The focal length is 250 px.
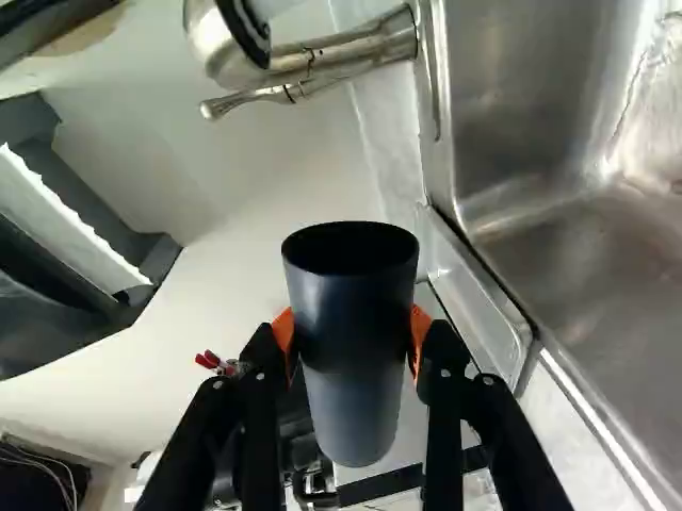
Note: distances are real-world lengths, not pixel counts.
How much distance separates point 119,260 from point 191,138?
8.96 inches

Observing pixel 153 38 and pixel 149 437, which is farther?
pixel 149 437

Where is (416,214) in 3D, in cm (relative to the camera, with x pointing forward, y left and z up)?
(54.3, -13.9, 10.9)

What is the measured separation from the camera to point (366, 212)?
562 mm

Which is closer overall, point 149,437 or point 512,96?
point 512,96

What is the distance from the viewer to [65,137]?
0.39m

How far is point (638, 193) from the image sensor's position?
0.996 feet

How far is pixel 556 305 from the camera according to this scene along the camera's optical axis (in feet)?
0.94

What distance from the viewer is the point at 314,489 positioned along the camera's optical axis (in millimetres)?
741

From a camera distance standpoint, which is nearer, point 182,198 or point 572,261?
point 572,261

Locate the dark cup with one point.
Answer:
[354,294]

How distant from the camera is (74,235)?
0.991 feet

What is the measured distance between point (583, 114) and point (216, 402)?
1.550 feet

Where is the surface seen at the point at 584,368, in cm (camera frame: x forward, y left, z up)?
(24.0, -22.4, -9.9)

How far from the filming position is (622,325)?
25.4 cm

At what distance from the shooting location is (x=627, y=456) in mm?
201

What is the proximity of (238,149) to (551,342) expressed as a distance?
0.53m

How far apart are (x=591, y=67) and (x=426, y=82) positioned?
0.18m
